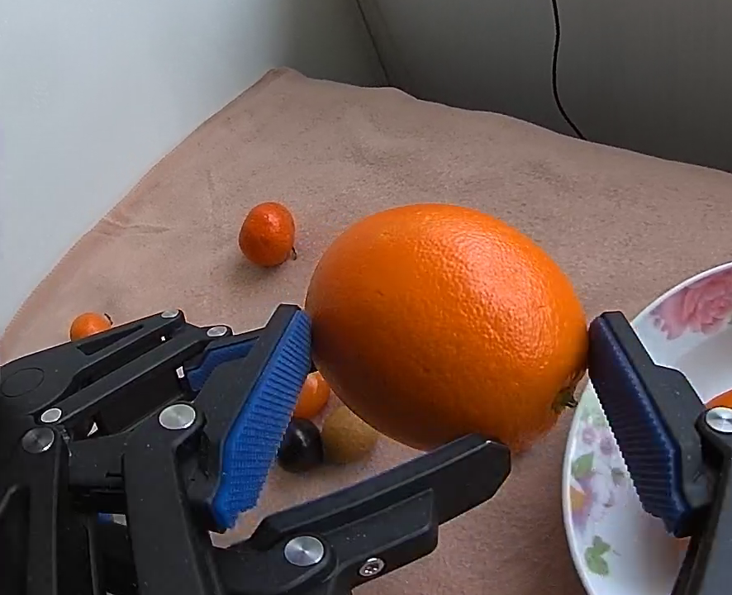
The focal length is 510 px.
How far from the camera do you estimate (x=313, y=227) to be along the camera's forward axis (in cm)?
34.1

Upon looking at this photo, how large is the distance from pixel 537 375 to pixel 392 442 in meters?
0.146

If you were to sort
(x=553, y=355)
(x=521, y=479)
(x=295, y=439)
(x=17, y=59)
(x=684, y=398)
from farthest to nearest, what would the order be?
(x=17, y=59) > (x=295, y=439) > (x=521, y=479) > (x=553, y=355) > (x=684, y=398)

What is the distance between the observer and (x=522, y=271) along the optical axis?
0.109 m

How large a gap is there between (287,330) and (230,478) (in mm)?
42

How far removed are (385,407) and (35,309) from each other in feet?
1.396

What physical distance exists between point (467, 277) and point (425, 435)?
0.038 metres

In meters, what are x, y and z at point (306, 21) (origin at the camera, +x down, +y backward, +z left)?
(-0.301, -0.506, 0.076)

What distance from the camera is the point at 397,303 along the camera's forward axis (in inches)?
4.31

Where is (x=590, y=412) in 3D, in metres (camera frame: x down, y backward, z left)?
(0.047, -0.178, -0.083)

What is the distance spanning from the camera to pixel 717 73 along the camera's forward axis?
29.9 centimetres

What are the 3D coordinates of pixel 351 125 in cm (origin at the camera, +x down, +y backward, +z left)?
(-13.6, -39.0, 1.3)

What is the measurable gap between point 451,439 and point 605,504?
0.096 metres

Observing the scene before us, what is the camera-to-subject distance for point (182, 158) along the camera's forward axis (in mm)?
458

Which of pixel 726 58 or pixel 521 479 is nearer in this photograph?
pixel 521 479

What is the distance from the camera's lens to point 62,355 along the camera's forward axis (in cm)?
15.0

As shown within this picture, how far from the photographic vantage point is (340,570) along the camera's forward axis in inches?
3.22

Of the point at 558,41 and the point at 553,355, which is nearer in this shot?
the point at 553,355

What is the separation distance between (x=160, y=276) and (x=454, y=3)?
37.2 centimetres

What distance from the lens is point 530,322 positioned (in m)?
0.104

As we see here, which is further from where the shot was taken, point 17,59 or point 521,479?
point 17,59

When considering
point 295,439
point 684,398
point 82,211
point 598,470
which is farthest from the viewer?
point 82,211

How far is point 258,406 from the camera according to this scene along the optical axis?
0.094m
